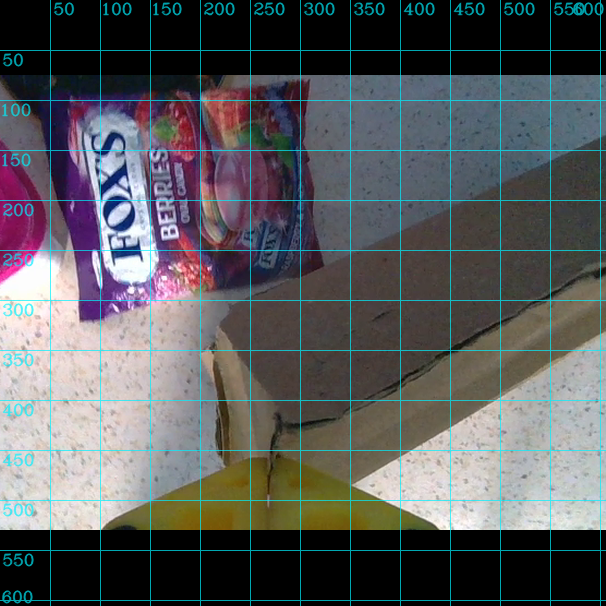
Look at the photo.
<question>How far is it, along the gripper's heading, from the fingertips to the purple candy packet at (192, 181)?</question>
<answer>approx. 18.9 centimetres</answer>
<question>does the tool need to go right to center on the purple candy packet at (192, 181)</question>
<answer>no</answer>
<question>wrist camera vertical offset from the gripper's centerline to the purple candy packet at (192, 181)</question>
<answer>3.7 centimetres up</answer>
